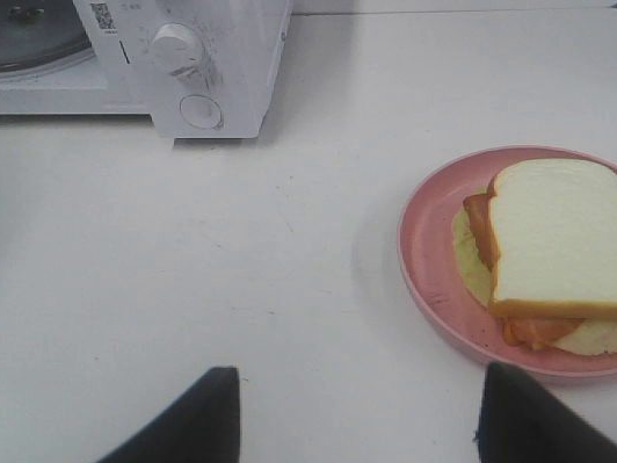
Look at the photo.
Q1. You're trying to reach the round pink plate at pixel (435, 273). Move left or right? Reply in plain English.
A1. Right, no doubt.

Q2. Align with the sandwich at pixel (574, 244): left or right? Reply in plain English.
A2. Pretty sure it's right.

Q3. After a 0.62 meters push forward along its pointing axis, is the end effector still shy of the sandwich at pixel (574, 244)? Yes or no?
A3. No.

